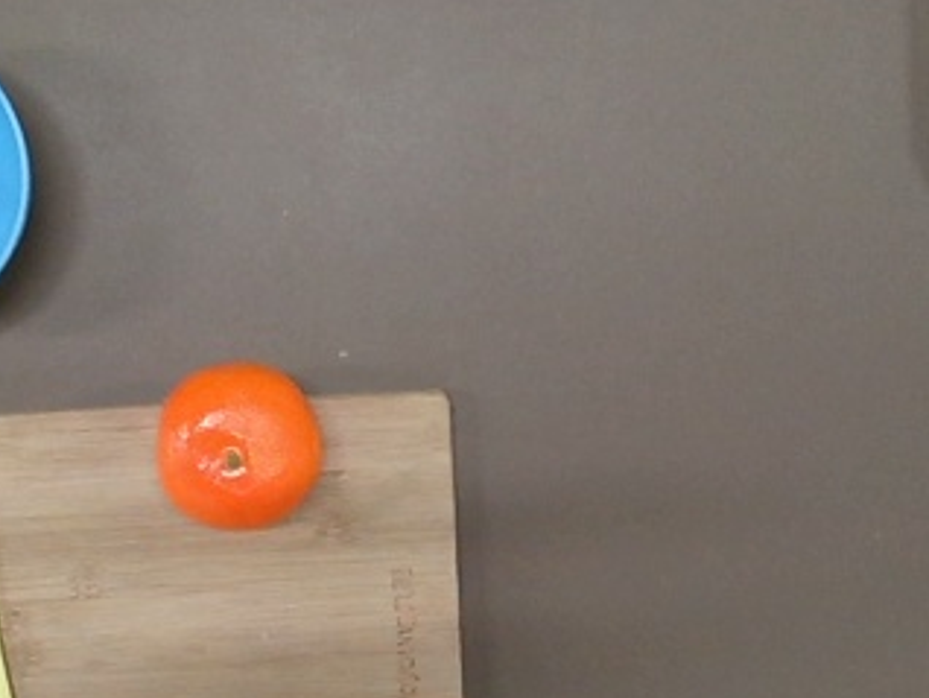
If you had to point to where the small round bright orange fruit at column 241, row 433 is, would you point right or left of centre?
Answer: Left
Could the gripper sweep through the whole left half of the photo and hit the small round bright orange fruit at column 241, row 433?
Answer: Yes
